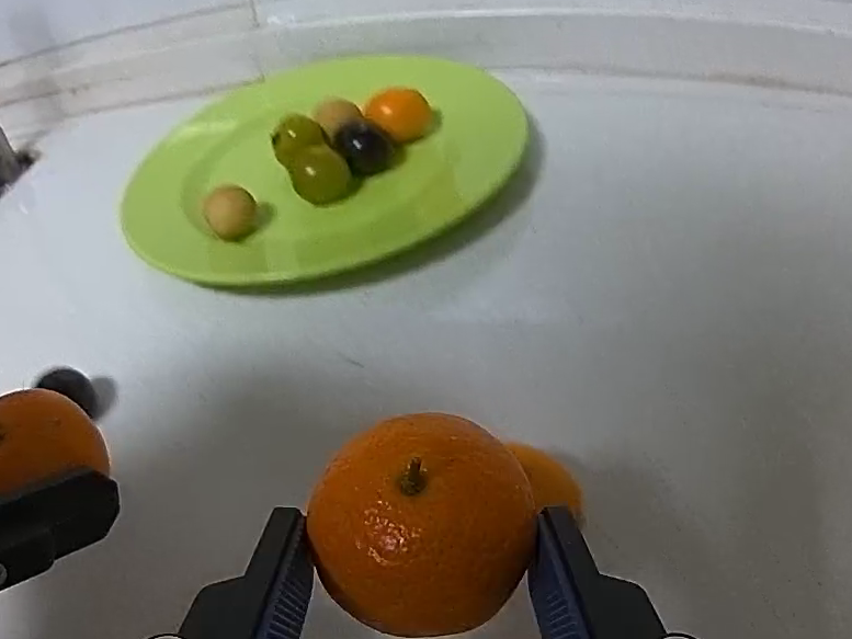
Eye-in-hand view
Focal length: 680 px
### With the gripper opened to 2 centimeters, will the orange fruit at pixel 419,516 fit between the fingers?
no

